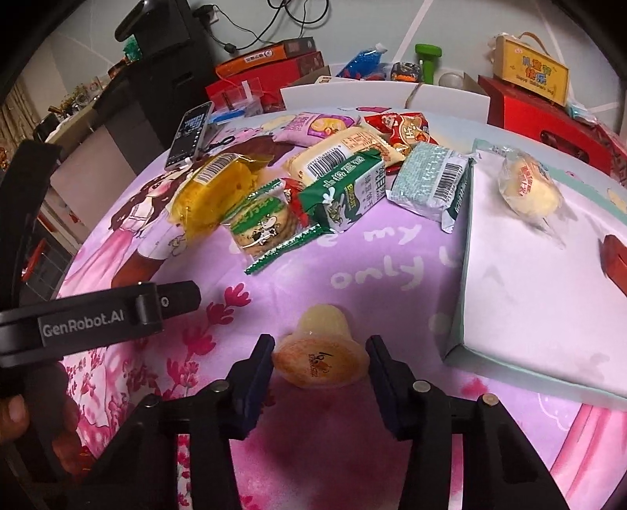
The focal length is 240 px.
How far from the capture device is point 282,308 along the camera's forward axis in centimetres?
15.5

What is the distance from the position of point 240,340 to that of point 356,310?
77mm

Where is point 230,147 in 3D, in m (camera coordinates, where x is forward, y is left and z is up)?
(0.320, 0.136, 0.202)

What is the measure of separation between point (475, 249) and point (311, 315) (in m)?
0.125

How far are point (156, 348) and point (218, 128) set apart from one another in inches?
18.13

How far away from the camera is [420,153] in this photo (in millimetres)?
166

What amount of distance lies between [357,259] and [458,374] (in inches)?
3.91

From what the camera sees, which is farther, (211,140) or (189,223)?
(211,140)

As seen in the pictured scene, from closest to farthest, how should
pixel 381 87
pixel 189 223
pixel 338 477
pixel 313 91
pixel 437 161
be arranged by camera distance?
pixel 338 477, pixel 437 161, pixel 189 223, pixel 381 87, pixel 313 91

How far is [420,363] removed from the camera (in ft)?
0.388

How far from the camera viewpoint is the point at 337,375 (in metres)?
0.113

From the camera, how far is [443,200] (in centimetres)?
14.9

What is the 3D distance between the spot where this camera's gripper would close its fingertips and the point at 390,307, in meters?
0.048

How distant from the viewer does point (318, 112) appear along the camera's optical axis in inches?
13.28

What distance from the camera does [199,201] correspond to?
7.37 inches

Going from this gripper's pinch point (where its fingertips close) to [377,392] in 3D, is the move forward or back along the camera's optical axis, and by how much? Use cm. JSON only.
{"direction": "back", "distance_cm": 3.7}

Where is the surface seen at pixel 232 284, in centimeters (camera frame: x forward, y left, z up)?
(17.4, 6.4, -0.6)

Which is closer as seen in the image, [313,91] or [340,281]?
[340,281]

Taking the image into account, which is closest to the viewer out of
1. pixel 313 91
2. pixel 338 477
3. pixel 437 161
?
pixel 338 477

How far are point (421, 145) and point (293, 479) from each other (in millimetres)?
250

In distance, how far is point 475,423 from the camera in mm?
58

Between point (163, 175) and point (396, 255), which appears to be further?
point (163, 175)

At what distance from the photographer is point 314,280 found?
162mm

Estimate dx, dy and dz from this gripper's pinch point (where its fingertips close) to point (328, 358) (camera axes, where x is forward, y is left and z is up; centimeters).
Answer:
(-2.1, -0.4, -0.2)

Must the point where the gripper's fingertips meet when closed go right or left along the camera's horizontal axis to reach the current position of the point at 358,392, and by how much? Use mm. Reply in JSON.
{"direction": "right", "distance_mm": 21}

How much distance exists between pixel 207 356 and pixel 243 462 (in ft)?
0.241

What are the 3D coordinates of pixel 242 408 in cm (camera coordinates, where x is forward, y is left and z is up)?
(6.9, 2.5, -4.4)
